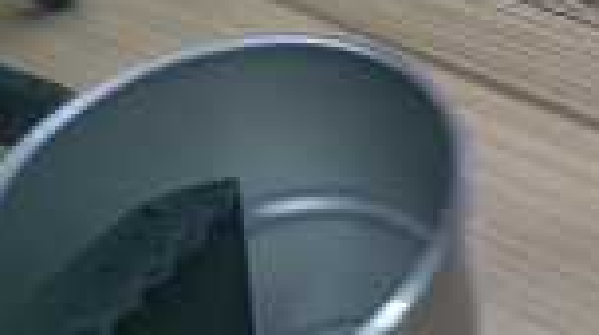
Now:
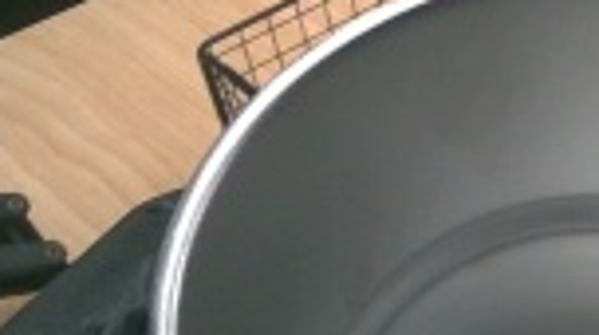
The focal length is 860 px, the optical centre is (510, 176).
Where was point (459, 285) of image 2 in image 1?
out of view
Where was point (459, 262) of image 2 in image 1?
out of view
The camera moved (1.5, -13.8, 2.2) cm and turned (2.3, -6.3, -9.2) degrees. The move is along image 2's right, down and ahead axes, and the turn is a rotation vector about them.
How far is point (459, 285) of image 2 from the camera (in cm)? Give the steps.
Same point in image 1: out of view, so can't triangulate
Depth by eye ≈ 11.1 cm
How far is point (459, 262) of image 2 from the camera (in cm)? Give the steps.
Same point in image 1: out of view, so can't triangulate
Depth by eye ≈ 10.9 cm
